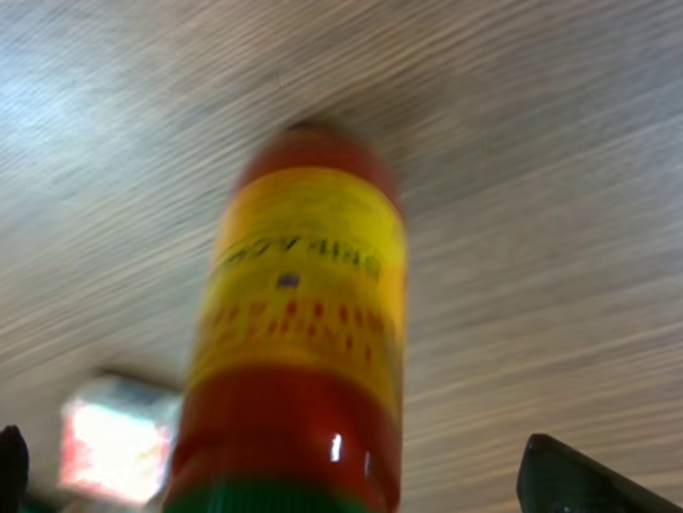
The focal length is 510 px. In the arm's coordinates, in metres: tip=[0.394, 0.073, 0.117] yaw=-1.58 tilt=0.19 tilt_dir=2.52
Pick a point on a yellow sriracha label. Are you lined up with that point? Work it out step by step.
Yellow sriracha label: at (303, 297)
Spot straight below the gripper: (272, 449)
Gap right in the image ≈ 0.003 m
Gap up in the image ≈ 0.008 m
Image right, in the arm's axes = (cos(yaw), sin(yaw)) = (cos(-1.58), sin(-1.58)) = (-0.009, -1.000)
Image up, in the arm's axes = (-sin(yaw), cos(yaw)) = (1.000, -0.009)
Move = gap right × image right + gap up × image up = 0.003 × (-0.009, -1.000) + 0.008 × (1.000, -0.009) = (0.008, -0.003) m
Target = tip + move = (0.394, 0.073) + (0.008, -0.003) = (0.402, 0.070) m
Distance to move = √(0.008² + (-0.003)²) = 0.009 m
Lined up (within 0.02 m)? 0.009 < 0.02, so yes
